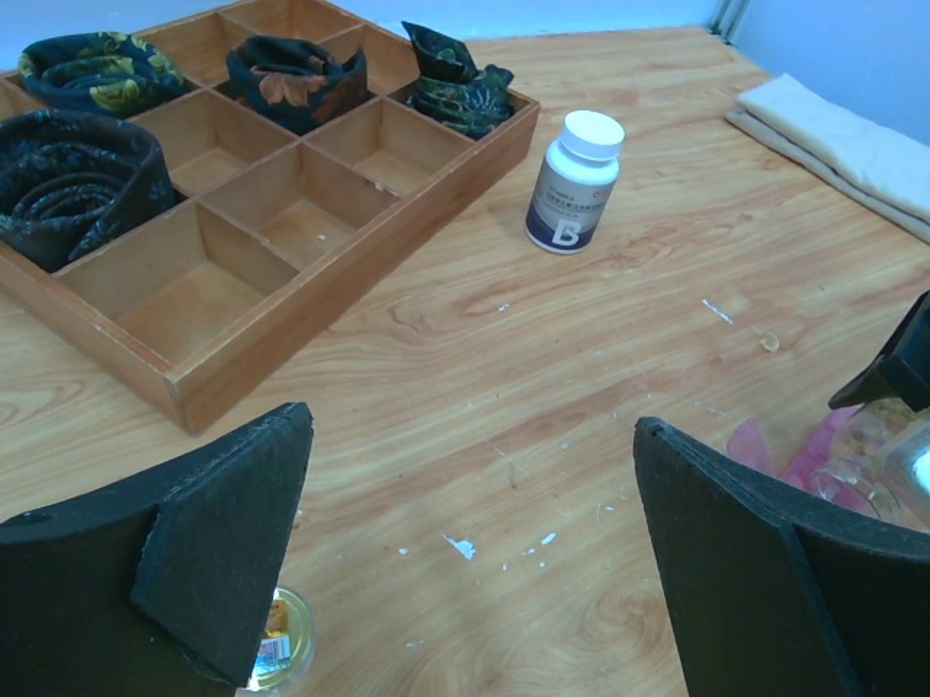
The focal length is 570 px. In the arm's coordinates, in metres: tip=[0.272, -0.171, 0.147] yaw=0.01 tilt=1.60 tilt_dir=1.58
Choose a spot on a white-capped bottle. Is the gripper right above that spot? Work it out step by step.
White-capped bottle: at (579, 170)
Spot straight below the gripper: (425, 595)
Error right in the image ≈ 0.071 m
Error up in the image ≈ 0.240 m
Image right, in the arm's axes = (cos(yaw), sin(yaw)) = (cos(0.01), sin(0.01)) = (1.000, 0.010)
Image up, in the arm's axes = (-sin(yaw), cos(yaw)) = (-0.010, 1.000)
Move = error right × image right + error up × image up = 0.071 × (1.000, 0.010) + 0.240 × (-0.010, 1.000) = (0.069, 0.241) m
New position = tip + move = (0.272, -0.171) + (0.069, 0.241) = (0.341, 0.070) m
Length of the move = √(0.069² + 0.241²) = 0.251 m
Lined up (within 0.02 m)? 0.251 ≥ 0.02, so no
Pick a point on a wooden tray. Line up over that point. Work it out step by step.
Wooden tray: at (288, 224)
Spot straight below the gripper: (425, 595)
Error right in the image ≈ -0.111 m
Error up in the image ≈ 0.225 m
Image right, in the arm's axes = (cos(yaw), sin(yaw)) = (cos(0.01), sin(0.01)) = (1.000, 0.010)
Image up, in the arm's axes = (-sin(yaw), cos(yaw)) = (-0.010, 1.000)
Move = error right × image right + error up × image up = -0.111 × (1.000, 0.010) + 0.225 × (-0.010, 1.000) = (-0.113, 0.224) m
New position = tip + move = (0.272, -0.171) + (-0.113, 0.224) = (0.159, 0.053) m
Length of the move = √((-0.113)² + 0.224²) = 0.251 m
Lined up before moving (within 0.02 m)? 0.251 ≥ 0.02, so no
